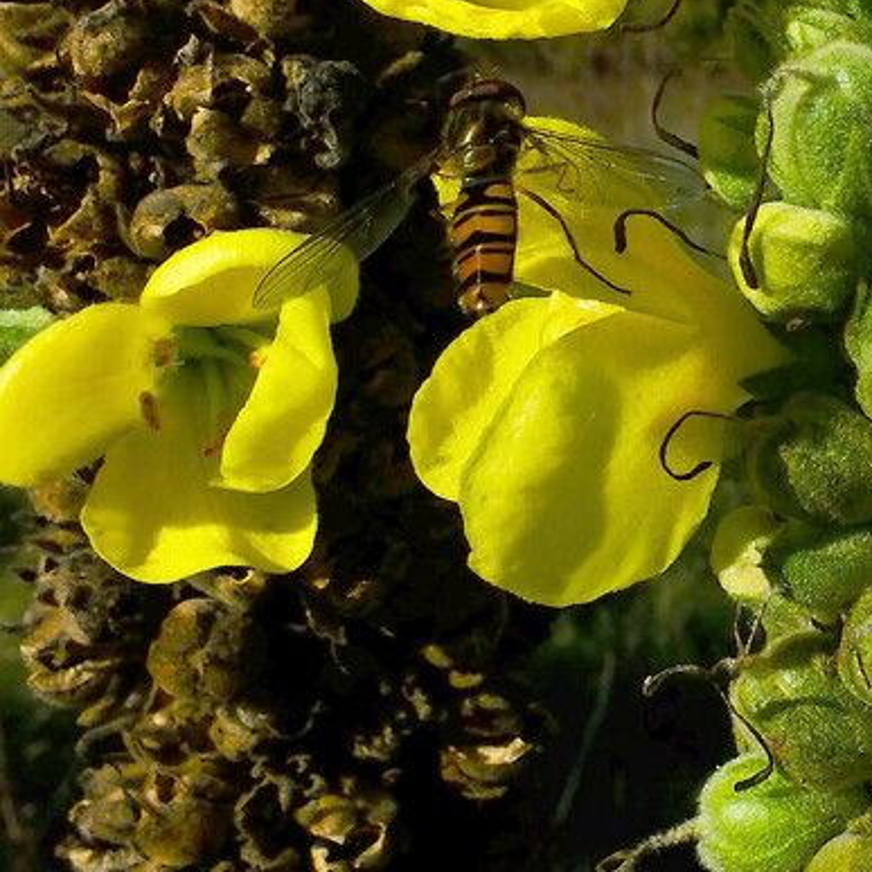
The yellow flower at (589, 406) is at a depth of 11 centimetres.
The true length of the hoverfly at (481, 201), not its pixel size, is 2 centimetres.
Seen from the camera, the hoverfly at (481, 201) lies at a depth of 12 centimetres.
